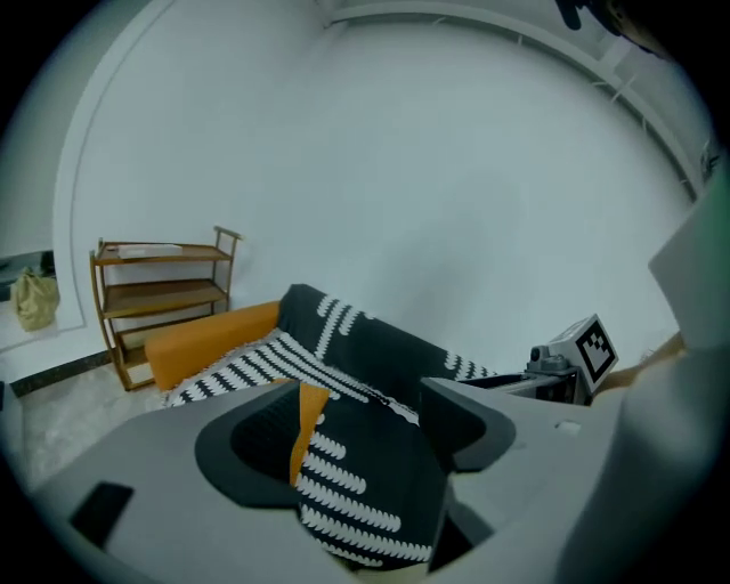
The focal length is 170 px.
point (390, 225) depth from viewpoint - 0.680 meters
nearer of point (211, 361) and point (346, 343) - Point (211, 361)
point (330, 212) depth from viewpoint - 0.745 meters
lens-to-point (254, 357) distance - 0.588 meters
point (411, 217) camera range - 0.652 meters
point (330, 388) distance from lens - 0.623 meters
